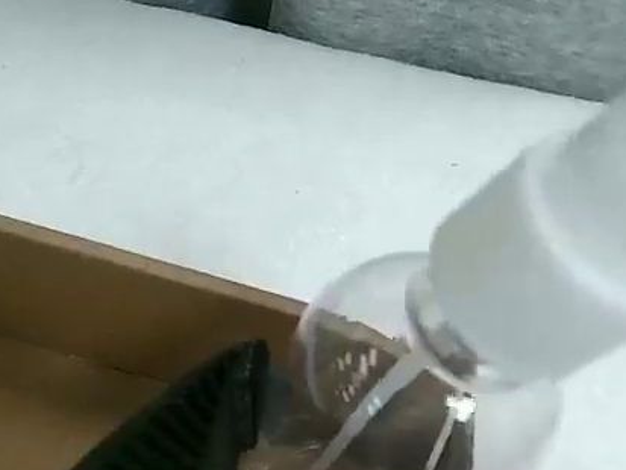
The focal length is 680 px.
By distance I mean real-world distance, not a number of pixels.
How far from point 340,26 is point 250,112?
62 millimetres

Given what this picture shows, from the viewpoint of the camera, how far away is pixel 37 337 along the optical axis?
8.08 inches

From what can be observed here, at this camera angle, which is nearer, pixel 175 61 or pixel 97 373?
pixel 97 373

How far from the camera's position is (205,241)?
0.24 metres

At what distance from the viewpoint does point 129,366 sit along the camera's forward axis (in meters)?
0.20

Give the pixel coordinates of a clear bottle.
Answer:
(391, 435)

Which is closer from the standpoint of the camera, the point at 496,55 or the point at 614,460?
the point at 614,460

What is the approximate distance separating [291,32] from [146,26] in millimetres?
65

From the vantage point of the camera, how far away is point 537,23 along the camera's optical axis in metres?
0.29

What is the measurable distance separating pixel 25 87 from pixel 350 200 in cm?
13.8

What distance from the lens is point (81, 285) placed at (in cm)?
17.7

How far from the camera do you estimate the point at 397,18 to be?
0.987ft

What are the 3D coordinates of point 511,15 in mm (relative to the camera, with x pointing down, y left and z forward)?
(-91, -82, 288)

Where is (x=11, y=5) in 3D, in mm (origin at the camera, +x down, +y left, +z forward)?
(-101, 133, 309)

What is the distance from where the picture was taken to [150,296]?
17.3cm

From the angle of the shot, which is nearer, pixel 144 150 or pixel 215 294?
pixel 215 294

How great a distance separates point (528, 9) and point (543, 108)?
44 millimetres

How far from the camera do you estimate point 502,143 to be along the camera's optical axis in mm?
295
